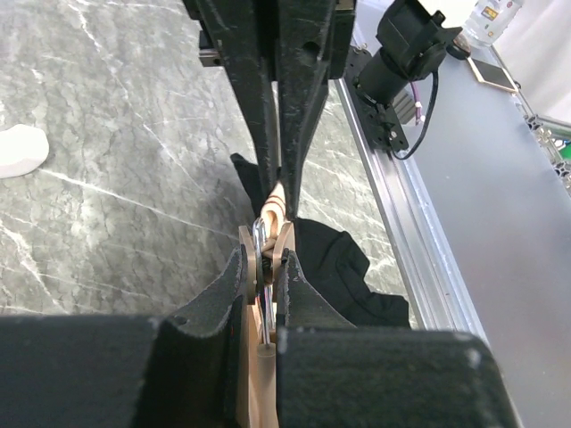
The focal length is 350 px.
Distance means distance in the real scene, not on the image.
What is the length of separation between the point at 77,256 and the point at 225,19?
220 millimetres

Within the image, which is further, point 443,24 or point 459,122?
point 459,122

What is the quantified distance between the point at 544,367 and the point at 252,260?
1.570 feet

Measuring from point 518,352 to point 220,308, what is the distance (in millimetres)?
471

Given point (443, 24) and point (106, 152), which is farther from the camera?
point (443, 24)

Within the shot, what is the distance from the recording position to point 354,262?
0.36 metres

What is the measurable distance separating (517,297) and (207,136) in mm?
448

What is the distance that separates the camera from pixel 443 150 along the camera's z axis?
550 millimetres

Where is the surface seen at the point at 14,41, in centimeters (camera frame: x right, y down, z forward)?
(-25.1, -16.3, 32.2)

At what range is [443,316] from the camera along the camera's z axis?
0.39m

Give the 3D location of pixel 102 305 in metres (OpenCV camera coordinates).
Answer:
(-0.134, 0.066, 0.255)

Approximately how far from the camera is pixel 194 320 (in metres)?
0.07

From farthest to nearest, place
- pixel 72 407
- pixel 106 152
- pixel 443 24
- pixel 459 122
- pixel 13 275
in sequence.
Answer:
pixel 459 122 → pixel 443 24 → pixel 106 152 → pixel 13 275 → pixel 72 407

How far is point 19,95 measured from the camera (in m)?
0.30

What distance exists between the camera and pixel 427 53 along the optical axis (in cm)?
41.2

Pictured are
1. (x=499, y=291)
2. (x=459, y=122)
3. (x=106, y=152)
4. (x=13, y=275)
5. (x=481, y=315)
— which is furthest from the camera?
(x=459, y=122)

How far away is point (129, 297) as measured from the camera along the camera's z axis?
10.46 inches

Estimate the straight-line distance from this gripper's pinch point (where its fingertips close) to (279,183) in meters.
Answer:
0.04

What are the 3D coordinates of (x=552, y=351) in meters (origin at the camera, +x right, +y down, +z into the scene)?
(0.346, 0.175, 0.446)

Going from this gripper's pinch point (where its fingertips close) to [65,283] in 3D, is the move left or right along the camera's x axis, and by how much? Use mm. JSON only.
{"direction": "left", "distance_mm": 153}

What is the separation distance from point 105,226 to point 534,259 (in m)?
0.58

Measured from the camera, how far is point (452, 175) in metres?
0.53

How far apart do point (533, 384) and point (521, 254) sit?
0.616 ft

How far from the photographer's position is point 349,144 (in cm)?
46.0

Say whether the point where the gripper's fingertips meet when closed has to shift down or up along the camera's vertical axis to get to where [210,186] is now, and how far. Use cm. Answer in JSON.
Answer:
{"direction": "up", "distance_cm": 4.6}

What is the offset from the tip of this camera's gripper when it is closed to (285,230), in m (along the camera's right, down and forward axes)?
(0.007, -0.011, 0.009)
